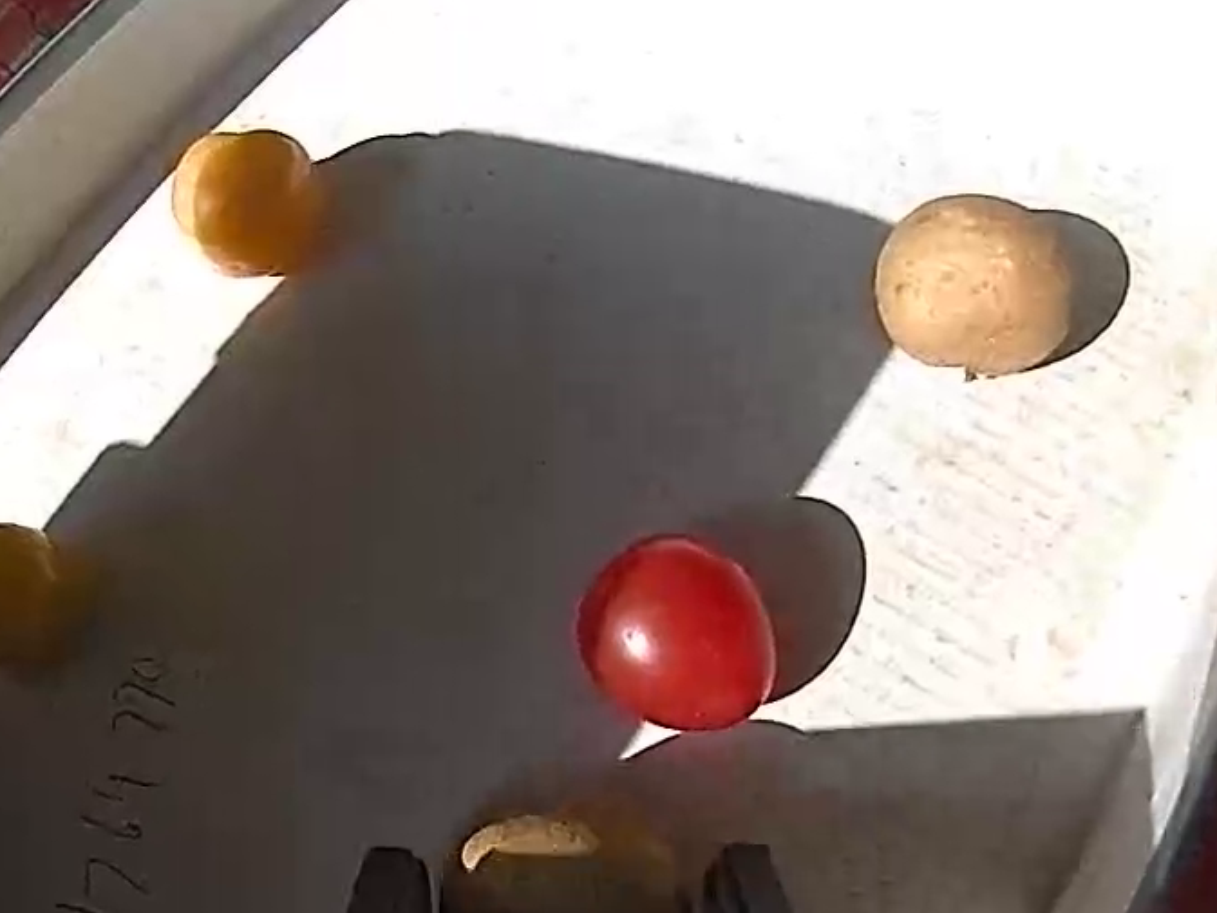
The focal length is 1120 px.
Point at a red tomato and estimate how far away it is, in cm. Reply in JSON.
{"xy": [673, 621], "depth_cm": 12.4}
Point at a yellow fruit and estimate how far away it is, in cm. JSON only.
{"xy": [250, 197], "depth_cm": 16.2}
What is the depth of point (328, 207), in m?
0.182
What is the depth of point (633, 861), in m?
0.113
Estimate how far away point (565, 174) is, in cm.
17.6
